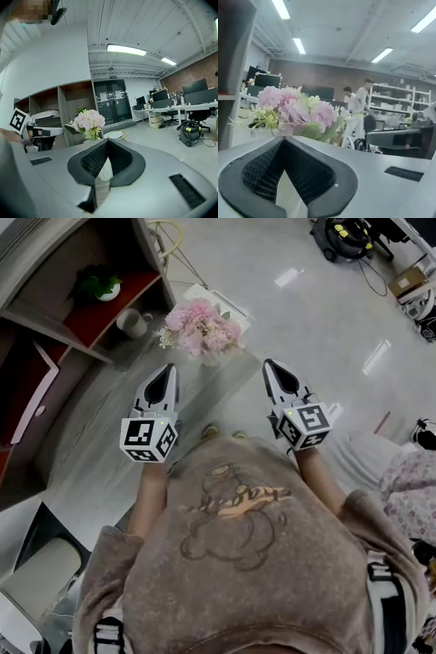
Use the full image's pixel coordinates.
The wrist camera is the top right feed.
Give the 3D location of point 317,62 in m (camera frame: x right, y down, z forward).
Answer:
(-0.315, -1.933, 4.622)

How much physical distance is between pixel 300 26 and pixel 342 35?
126.8 cm

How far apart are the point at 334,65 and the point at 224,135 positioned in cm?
483.9

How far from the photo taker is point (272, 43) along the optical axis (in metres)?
3.279

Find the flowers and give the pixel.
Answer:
(292, 113)

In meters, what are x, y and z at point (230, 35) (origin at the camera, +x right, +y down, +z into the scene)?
(-0.270, -0.211, 0.205)

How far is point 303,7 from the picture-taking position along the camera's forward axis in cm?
183.1

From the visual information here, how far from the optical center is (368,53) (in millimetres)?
4076

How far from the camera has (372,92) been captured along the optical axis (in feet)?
15.304

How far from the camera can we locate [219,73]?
21.4 cm

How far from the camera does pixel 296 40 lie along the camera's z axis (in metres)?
2.797

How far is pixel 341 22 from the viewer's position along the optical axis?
2426 millimetres

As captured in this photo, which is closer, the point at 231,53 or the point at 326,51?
the point at 231,53

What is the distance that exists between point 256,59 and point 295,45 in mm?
1714

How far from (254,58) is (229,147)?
457.9cm

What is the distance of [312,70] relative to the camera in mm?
4669

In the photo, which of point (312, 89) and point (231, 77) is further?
point (312, 89)

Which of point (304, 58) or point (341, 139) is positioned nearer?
point (341, 139)
